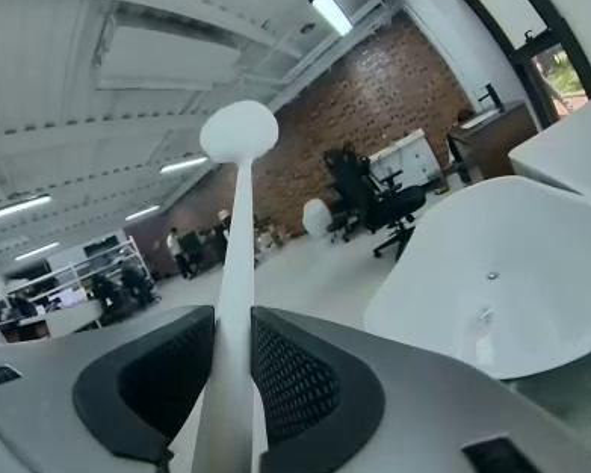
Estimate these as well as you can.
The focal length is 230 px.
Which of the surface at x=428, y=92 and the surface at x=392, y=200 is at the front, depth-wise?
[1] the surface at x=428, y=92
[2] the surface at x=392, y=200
[2]

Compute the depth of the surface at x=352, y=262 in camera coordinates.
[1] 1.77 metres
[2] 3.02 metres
[2]

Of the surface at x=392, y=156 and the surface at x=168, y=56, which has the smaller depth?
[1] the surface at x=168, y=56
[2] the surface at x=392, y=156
[1]

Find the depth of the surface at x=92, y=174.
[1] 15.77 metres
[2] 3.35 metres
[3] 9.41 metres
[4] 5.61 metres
[2]

